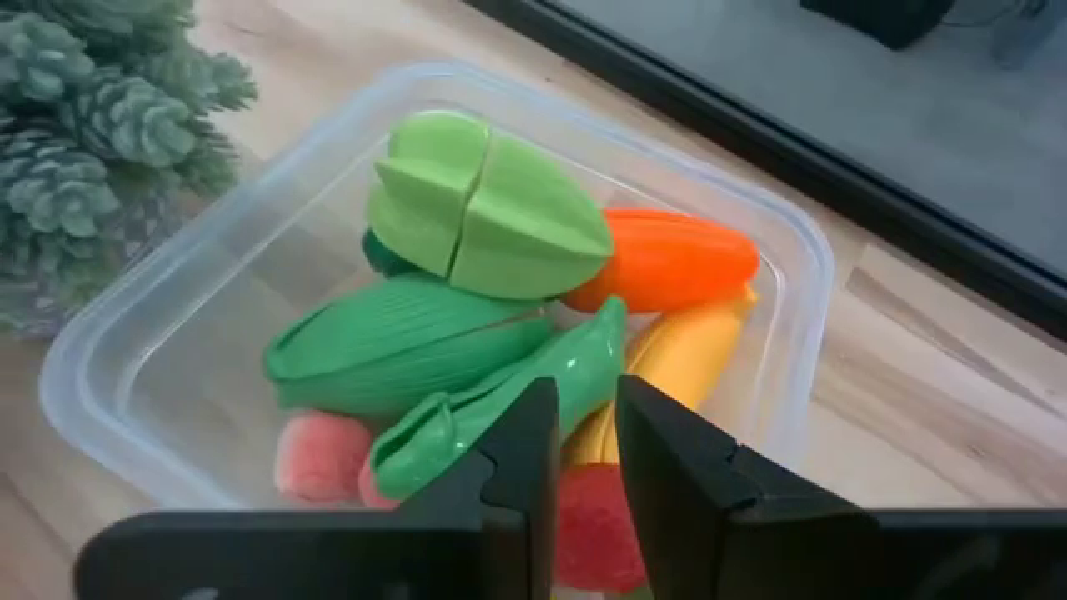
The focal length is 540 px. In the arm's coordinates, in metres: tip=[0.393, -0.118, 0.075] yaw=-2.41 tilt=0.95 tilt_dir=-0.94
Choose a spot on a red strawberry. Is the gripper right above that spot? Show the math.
Red strawberry: at (594, 525)
Spot straight below the gripper: (529, 504)
Offset right in the picture ≈ 0.011 m
Offset up in the picture ≈ -0.016 m
Picture right, in the arm's axes = (cos(yaw), sin(yaw)) = (cos(-2.41), sin(-2.41)) = (-0.744, -0.668)
Picture up, in the arm's axes = (-sin(yaw), cos(yaw)) = (0.668, -0.744)
Move = offset right × picture right + offset up × picture up = 0.011 × (-0.744, -0.668) + (-0.016) × (0.668, -0.744) = (-0.019, 0.005) m
Target = tip + move = (0.393, -0.118) + (-0.019, 0.005) = (0.374, -0.113) m
Distance to move = √((-0.019)² + 0.005²) = 0.01965 m
Lined up (within 0.02 m)? 0.01965 < 0.02, so yes
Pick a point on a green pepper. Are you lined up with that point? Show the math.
Green pepper: at (475, 210)
Spot straight below the gripper: (529, 504)
Offset right in the picture ≈ -0.025 m
Offset up in the picture ≈ 0.063 m
Picture right, in the arm's axes = (cos(yaw), sin(yaw)) = (cos(-2.41), sin(-2.41)) = (-0.744, -0.668)
Picture up, in the arm's axes = (-sin(yaw), cos(yaw)) = (0.668, -0.744)
Move = offset right × picture right + offset up × picture up = -0.025 × (-0.744, -0.668) + 0.063 × (0.668, -0.744) = (0.061, -0.030) m
Target = tip + move = (0.393, -0.118) + (0.061, -0.030) = (0.454, -0.148) m
Distance to move = √(0.061² + (-0.030)²) = 0.068 m
Lined up (within 0.02 m)? 0.068 ≥ 0.02, so no
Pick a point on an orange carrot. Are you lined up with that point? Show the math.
Orange carrot: at (677, 265)
Spot straight below the gripper: (529, 504)
Offset right in the picture ≈ 0.041 m
Offset up in the picture ≈ 0.062 m
Picture right, in the arm's axes = (cos(yaw), sin(yaw)) = (cos(-2.41), sin(-2.41)) = (-0.744, -0.668)
Picture up, in the arm's axes = (-sin(yaw), cos(yaw)) = (0.668, -0.744)
Move = offset right × picture right + offset up × picture up = 0.041 × (-0.744, -0.668) + 0.062 × (0.668, -0.744) = (0.011, -0.074) m
Target = tip + move = (0.393, -0.118) + (0.011, -0.074) = (0.404, -0.192) m
Distance to move = √(0.011² + (-0.074)²) = 0.075 m
Lined up (within 0.02 m)? 0.075 ≥ 0.02, so no
